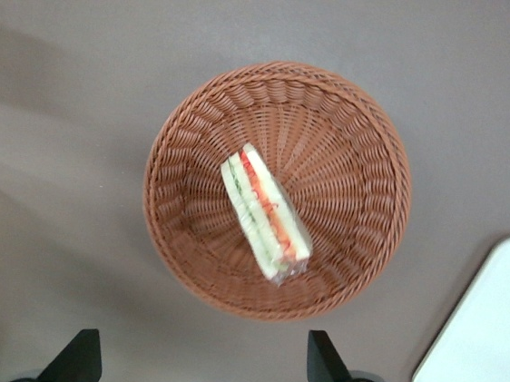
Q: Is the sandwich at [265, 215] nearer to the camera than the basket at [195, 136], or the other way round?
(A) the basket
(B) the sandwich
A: (B) the sandwich
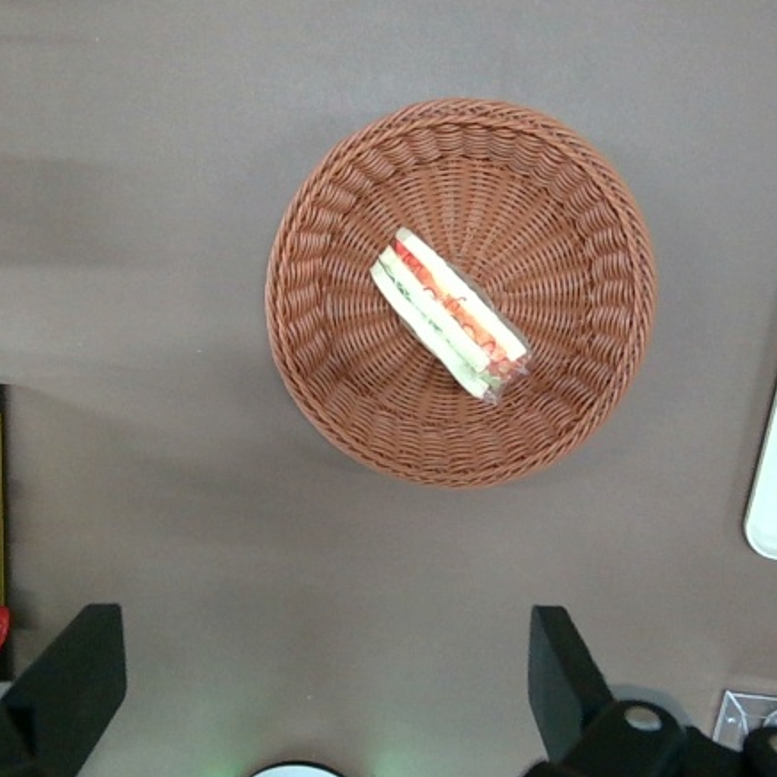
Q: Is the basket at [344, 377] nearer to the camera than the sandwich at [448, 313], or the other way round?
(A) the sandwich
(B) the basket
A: (A) the sandwich
